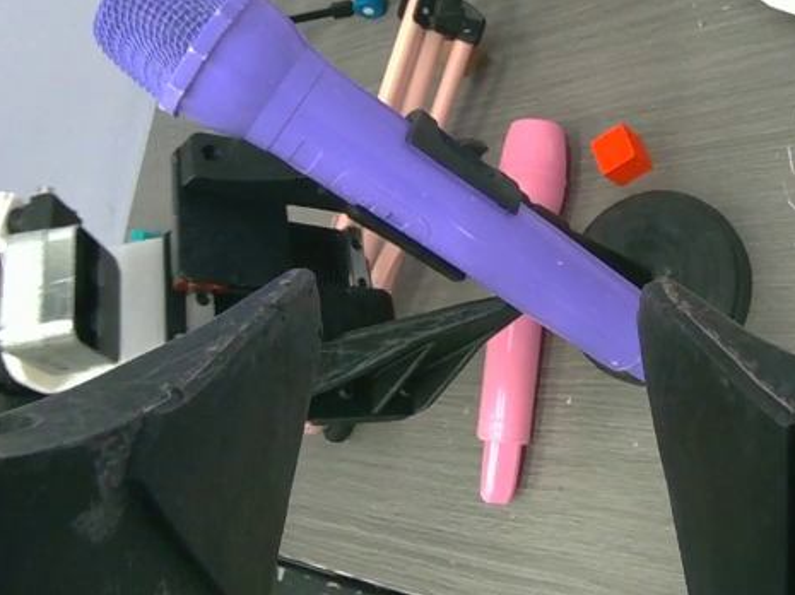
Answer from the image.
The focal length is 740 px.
- Compute the distance along the gripper's forward axis from the finger tips to the pink microphone at x=534, y=149. (in inches) A rough figure will do.
- 9in
- Determine whether the purple microphone at x=195, y=35 is positioned to the right of the gripper in the frame.
- No
- Is the pink microphone at x=534, y=149 leftward or rightward of the gripper?
- Right
- How far past the fingertips, in the pointing direction, is the purple microphone at x=195, y=35 in inches? A rough figure will do.
- 3in
